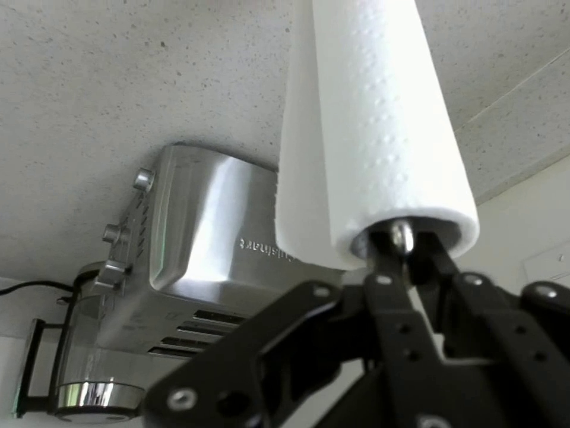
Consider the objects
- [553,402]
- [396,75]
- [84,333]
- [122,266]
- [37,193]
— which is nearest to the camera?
[553,402]

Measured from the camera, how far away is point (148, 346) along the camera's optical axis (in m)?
0.601

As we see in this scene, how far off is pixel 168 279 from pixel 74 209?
31.2 cm

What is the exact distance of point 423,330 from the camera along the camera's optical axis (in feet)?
0.311

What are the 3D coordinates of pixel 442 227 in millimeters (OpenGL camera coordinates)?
(60, -5, -162)

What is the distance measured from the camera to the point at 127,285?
0.520 metres

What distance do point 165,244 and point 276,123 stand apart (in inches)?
7.51

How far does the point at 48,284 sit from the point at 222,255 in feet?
1.863

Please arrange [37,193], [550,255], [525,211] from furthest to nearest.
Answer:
[37,193]
[525,211]
[550,255]

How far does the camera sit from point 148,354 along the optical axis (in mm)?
629

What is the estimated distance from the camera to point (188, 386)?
88mm

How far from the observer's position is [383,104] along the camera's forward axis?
17.6 centimetres

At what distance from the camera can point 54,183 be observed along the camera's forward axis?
63.1 cm

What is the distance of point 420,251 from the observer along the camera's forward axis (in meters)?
0.153

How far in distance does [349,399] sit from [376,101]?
127 mm

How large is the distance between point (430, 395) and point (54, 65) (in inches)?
19.70

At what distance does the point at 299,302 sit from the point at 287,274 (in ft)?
1.324

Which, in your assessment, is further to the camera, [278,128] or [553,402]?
[278,128]

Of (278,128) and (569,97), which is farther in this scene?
(278,128)

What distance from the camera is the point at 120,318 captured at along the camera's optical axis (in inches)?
21.03

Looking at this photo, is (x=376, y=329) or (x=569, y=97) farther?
(x=569, y=97)

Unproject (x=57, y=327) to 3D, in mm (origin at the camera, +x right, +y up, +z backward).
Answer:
(-405, -204, -820)

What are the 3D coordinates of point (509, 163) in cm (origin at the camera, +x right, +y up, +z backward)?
(24.7, 5.5, -46.1)
